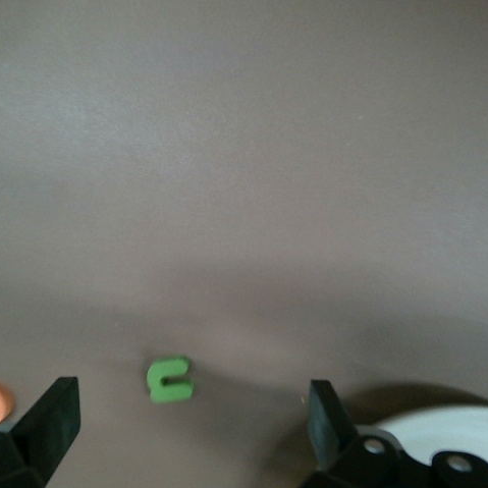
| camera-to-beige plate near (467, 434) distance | 21.3 centimetres |
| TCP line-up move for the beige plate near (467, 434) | 14.4 centimetres right; 4.8 centimetres down |
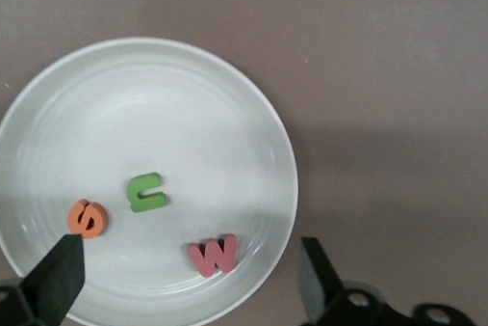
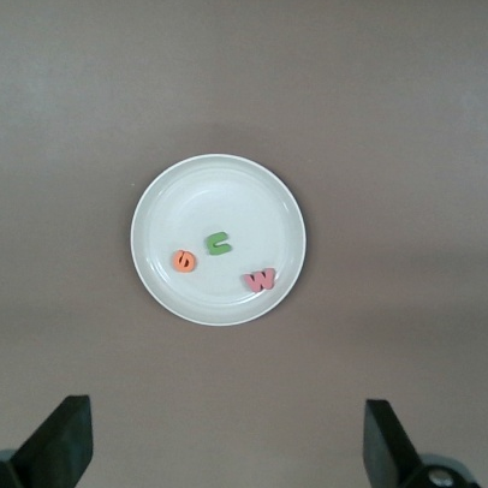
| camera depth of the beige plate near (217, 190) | 53.7 centimetres |
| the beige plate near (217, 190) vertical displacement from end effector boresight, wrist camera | 7.3 centimetres up |
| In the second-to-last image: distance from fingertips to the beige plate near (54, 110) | 13.9 centimetres |
